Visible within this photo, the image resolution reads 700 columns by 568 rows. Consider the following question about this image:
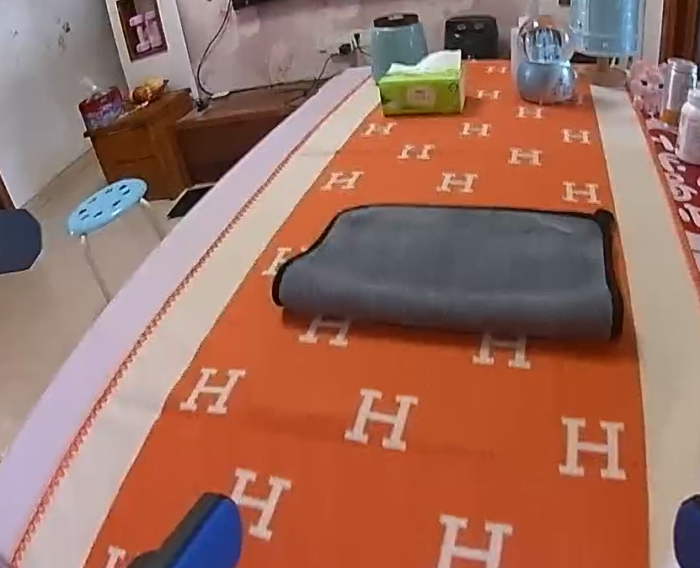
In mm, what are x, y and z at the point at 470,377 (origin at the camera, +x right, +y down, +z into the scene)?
(89, 69, 371)

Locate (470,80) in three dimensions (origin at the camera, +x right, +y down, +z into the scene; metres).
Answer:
(0.219, -0.406, 0.941)

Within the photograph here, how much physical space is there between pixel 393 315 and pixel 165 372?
214mm

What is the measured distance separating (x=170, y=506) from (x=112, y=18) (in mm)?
3034

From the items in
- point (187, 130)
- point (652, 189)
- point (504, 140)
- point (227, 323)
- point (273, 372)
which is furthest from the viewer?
point (187, 130)

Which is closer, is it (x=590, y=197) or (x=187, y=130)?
(x=590, y=197)

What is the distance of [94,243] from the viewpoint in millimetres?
2476

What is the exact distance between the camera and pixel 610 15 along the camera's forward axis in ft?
2.500

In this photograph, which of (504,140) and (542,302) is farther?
(504,140)

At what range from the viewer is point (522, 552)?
0.843 feet

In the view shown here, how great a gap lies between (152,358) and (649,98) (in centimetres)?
83.2

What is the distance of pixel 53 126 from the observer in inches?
130.02

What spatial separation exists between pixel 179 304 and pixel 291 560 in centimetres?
31.6

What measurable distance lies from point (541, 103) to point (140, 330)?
2.300 feet

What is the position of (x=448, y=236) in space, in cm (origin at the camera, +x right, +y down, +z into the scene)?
(9.6, -4.7, 50.4)

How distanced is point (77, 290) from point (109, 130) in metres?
0.879

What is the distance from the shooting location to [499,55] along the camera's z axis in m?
2.104

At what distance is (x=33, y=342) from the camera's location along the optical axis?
1.934 metres

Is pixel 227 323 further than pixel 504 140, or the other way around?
pixel 504 140

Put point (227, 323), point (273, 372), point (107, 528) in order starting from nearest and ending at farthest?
point (107, 528) < point (273, 372) < point (227, 323)

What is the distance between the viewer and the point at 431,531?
11.12 inches

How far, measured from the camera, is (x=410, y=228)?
529mm

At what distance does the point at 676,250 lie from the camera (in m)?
0.444
